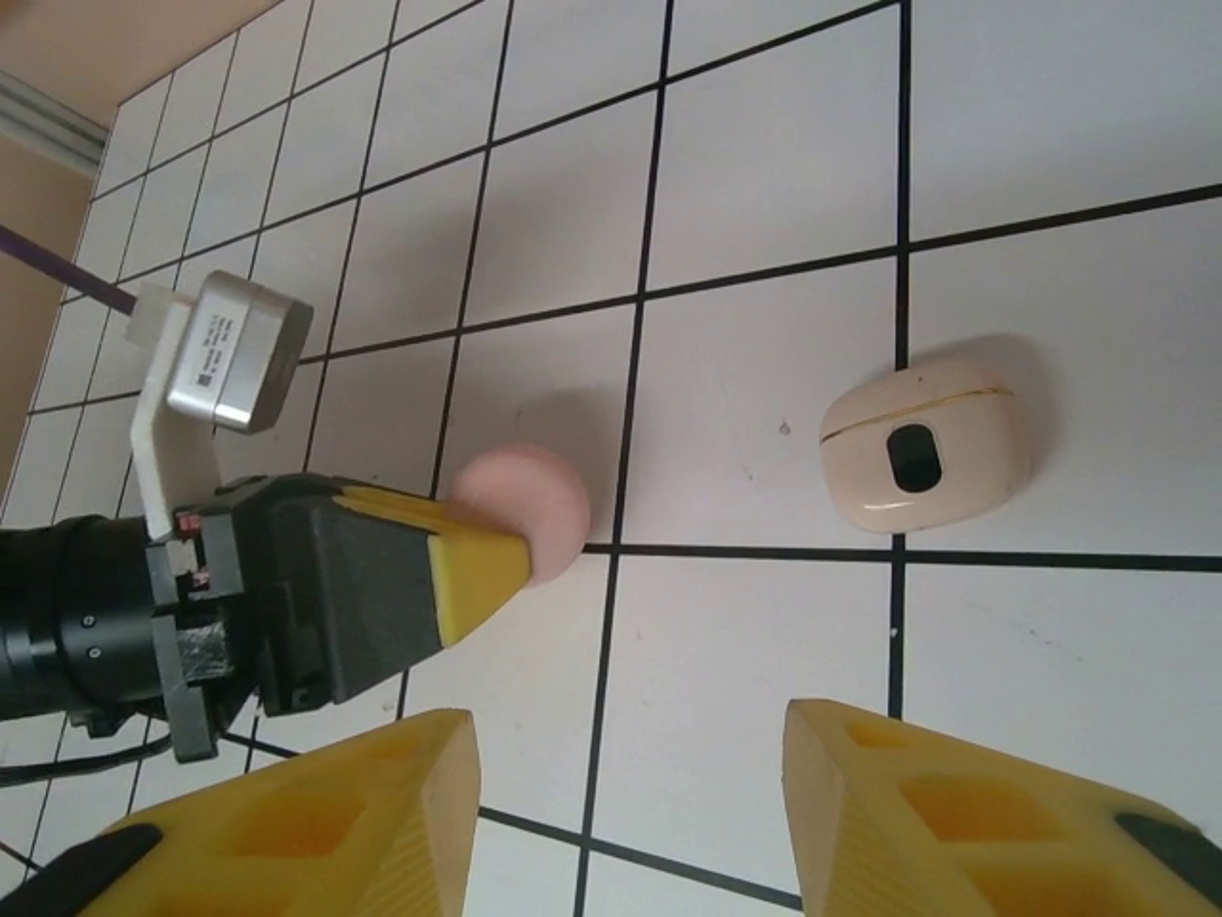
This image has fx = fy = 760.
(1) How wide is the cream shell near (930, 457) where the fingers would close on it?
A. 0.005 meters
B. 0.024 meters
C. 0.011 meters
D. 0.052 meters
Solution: D
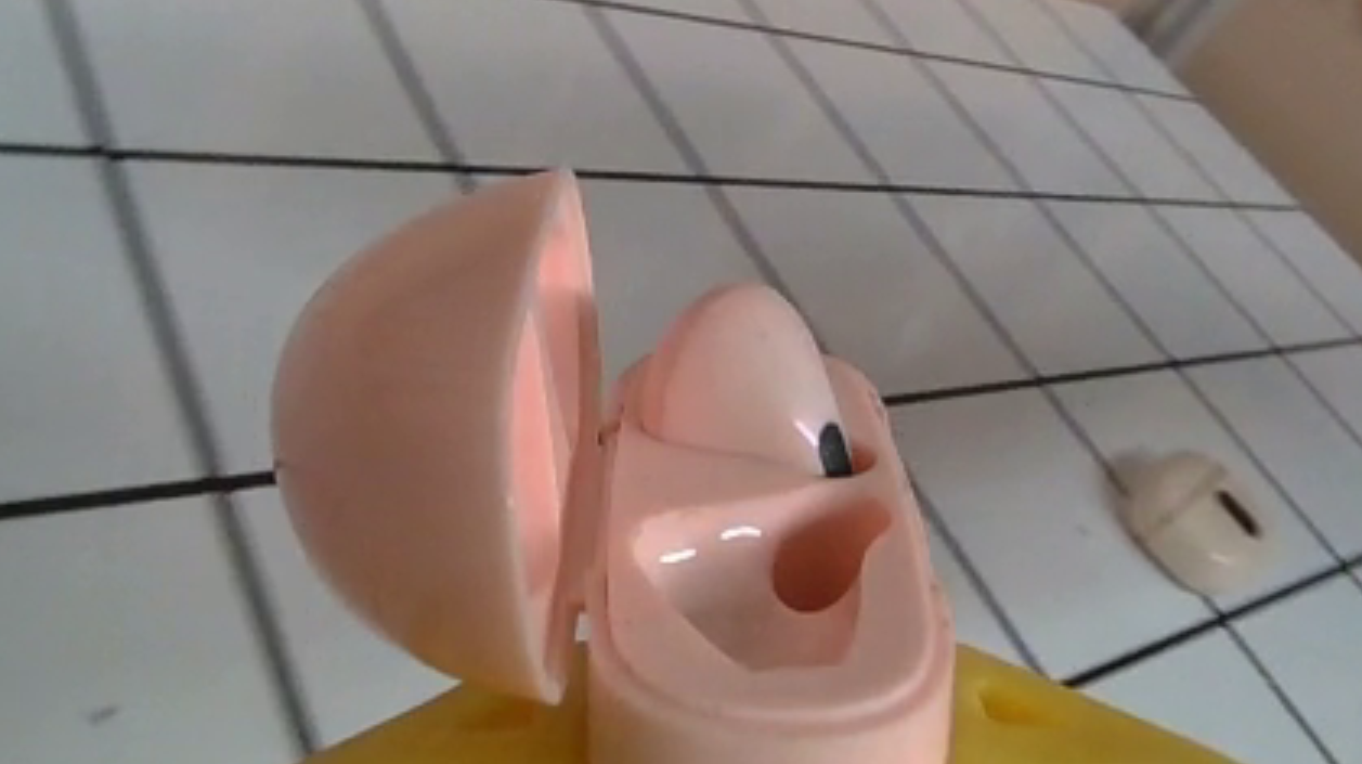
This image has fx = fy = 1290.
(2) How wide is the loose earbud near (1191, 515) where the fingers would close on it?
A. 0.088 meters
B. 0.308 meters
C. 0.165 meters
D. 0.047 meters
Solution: D
